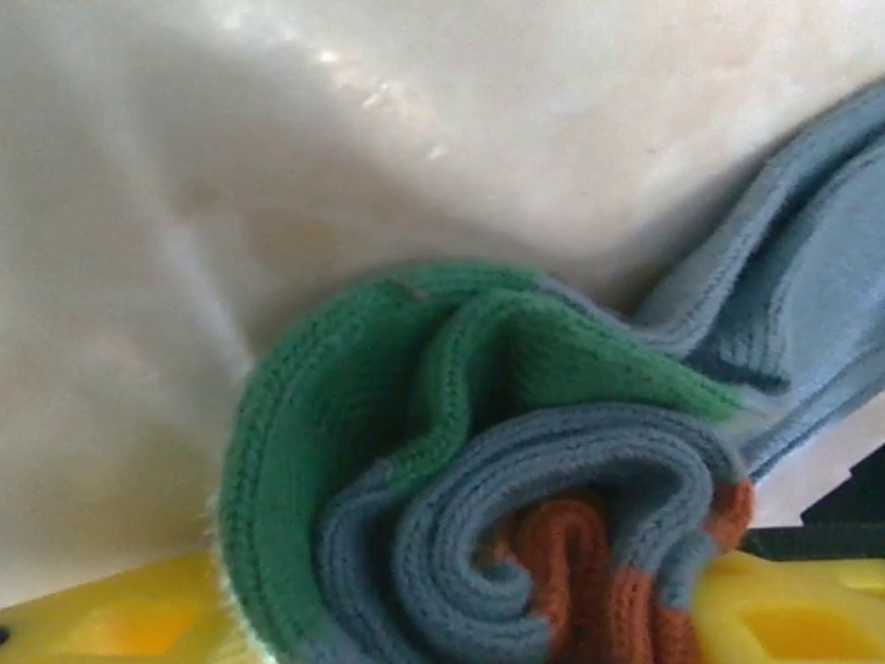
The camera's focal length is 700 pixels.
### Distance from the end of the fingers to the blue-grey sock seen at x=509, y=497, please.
About 2.9 cm

